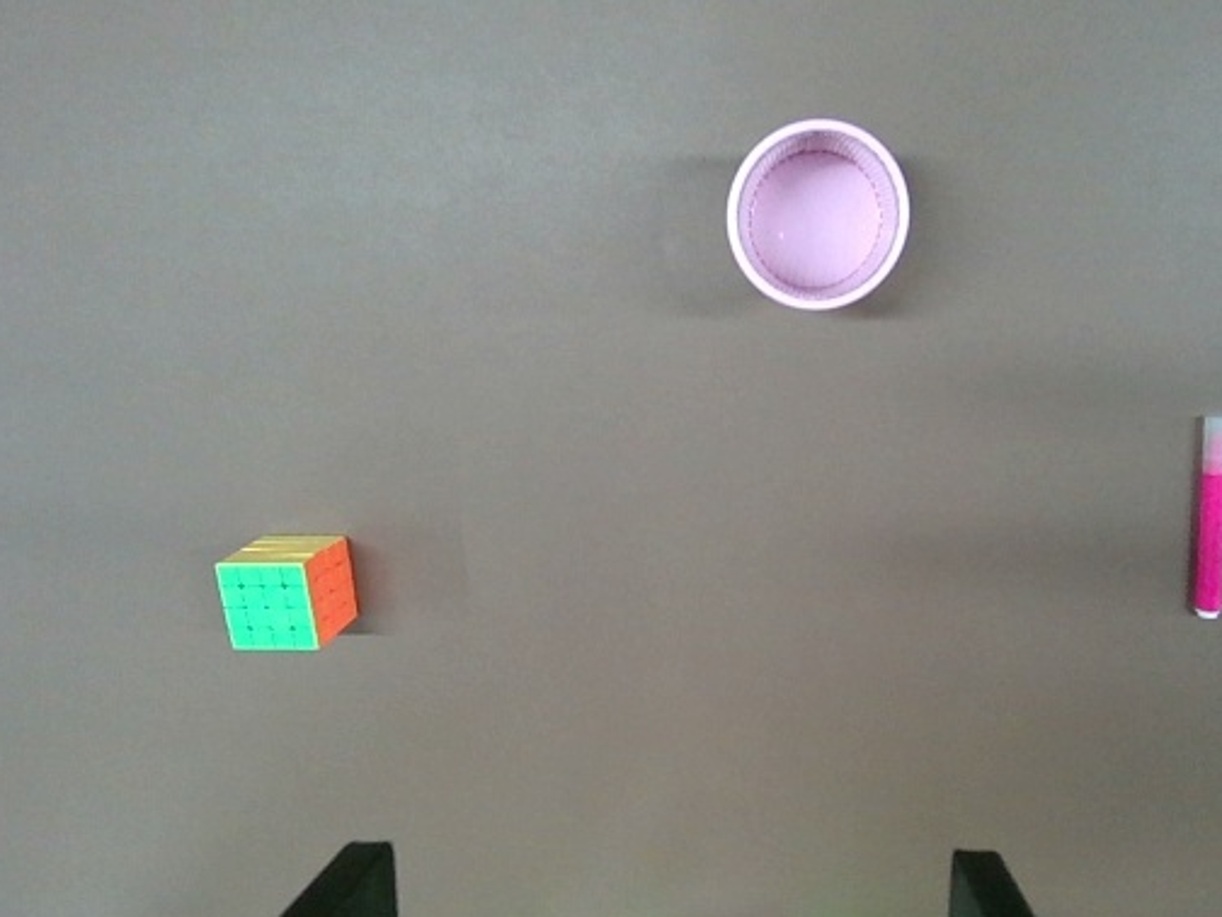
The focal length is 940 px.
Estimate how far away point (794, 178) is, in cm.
54.6
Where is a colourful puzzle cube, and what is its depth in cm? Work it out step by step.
Location: (284, 588)
Edges: (287, 537), (287, 648)
Apparent size = 648 − 537 = 111 px
Physical size ≈ 7.5 cm
Distance = focal length × physical size ÷ apparent size = 940 × 7.5 ÷ 111 = 63.5 cm
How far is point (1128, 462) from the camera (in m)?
0.59
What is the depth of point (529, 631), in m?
0.65
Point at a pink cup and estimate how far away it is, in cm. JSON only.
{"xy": [818, 195], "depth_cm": 54.8}
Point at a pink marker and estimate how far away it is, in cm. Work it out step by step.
Location: (1218, 425)
Edges: (1207, 617), (1217, 416)
Apparent size = √((1217 − 1207)² + (617 − 416)²) = 201 px
Physical size ≈ 13.0 cm
Distance = focal length × physical size ÷ apparent size = 940 × 13.0 ÷ 201 = 60.8 cm
